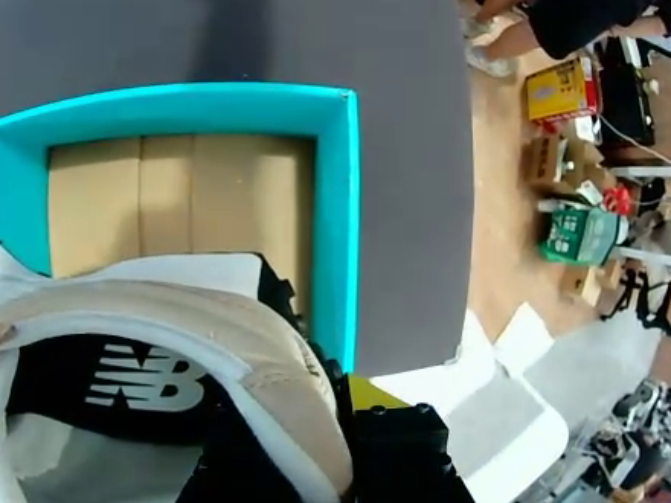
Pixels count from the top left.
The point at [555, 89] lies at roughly 115 centimeters from the camera.
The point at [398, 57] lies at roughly 39 centimeters from the camera.
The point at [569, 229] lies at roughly 121 centimeters from the camera.
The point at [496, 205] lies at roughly 136 centimeters from the camera.
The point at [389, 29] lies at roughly 38 centimeters from the camera.
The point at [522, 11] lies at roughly 122 centimeters from the camera.
